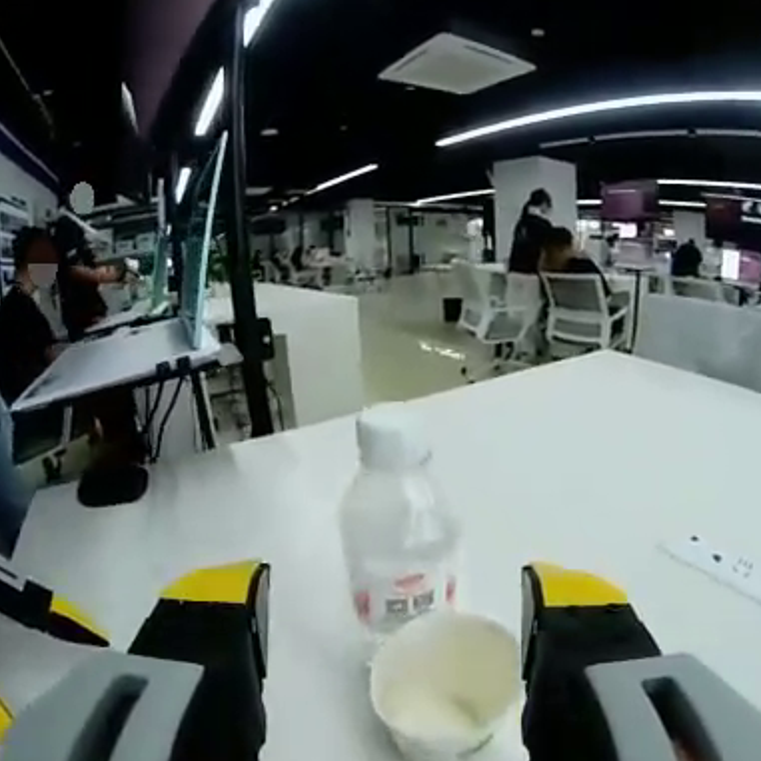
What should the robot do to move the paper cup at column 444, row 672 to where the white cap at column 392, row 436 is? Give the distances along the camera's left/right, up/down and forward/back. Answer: left 2.5cm, up 11.8cm, forward 0.5cm
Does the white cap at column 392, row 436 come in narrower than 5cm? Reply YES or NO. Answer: YES
